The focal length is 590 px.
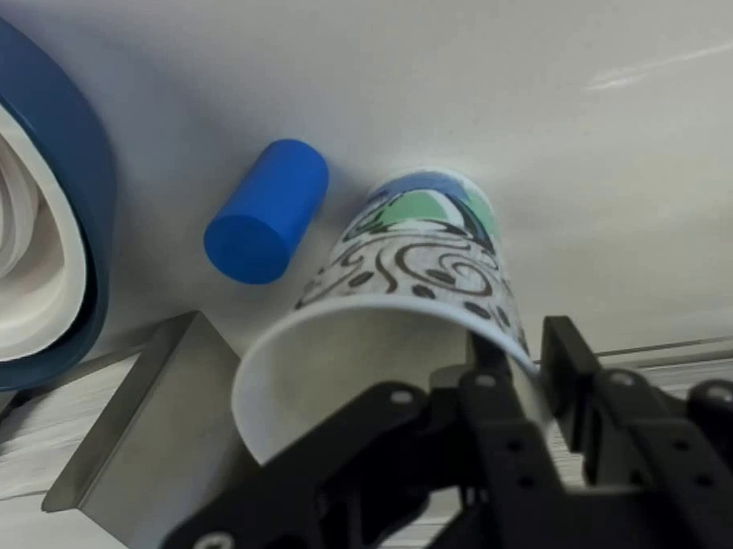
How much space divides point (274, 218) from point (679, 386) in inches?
7.63

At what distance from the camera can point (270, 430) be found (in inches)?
6.78

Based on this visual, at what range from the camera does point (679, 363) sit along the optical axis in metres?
0.267

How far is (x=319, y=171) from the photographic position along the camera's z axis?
23.6 cm

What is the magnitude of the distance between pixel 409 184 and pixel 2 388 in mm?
196

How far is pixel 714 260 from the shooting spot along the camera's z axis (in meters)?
0.239

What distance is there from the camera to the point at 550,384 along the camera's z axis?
0.138 m

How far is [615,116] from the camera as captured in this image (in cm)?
21.2

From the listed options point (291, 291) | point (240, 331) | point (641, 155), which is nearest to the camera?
point (641, 155)

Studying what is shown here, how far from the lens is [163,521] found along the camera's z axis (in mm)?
263

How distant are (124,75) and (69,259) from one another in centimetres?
7.5

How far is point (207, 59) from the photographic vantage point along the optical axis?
230mm

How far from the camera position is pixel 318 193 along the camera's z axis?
234 millimetres

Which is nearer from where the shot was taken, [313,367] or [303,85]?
[313,367]

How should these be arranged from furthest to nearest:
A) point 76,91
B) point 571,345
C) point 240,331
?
point 240,331, point 76,91, point 571,345

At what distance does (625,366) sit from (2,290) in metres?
0.281

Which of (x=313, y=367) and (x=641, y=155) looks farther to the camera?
(x=641, y=155)

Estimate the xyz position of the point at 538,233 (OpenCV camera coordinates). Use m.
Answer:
(0.073, -0.017, 0.247)

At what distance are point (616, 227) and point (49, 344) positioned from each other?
23.8 centimetres

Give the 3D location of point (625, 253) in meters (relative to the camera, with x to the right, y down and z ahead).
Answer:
(0.110, -0.009, 0.245)

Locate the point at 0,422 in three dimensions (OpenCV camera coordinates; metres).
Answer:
(-0.200, 0.081, 0.343)

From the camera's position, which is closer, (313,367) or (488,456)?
(488,456)

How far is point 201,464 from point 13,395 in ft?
0.442
